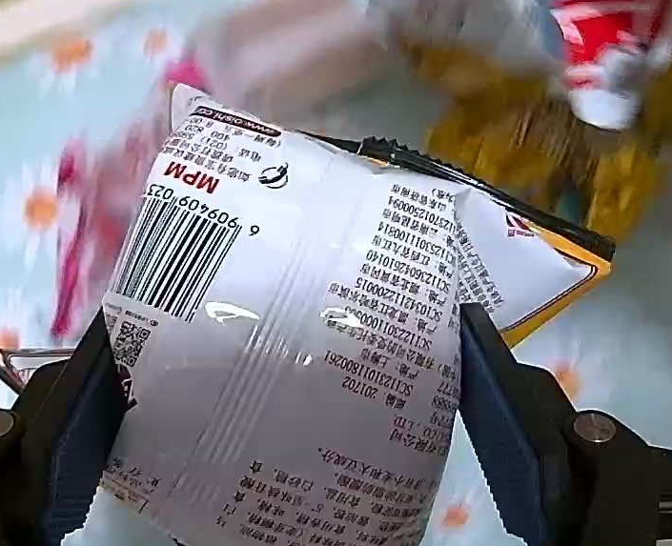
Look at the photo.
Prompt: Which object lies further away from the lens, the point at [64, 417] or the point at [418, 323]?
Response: point at [418, 323]

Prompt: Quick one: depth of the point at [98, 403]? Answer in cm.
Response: 9.0

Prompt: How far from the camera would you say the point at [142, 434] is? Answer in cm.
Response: 9.7

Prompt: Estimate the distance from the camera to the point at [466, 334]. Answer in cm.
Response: 10.4

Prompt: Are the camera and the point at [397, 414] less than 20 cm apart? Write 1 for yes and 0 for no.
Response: 1

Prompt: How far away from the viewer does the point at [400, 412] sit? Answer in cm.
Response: 10.0

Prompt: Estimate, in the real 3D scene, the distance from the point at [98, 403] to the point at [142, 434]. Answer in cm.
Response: 1.1

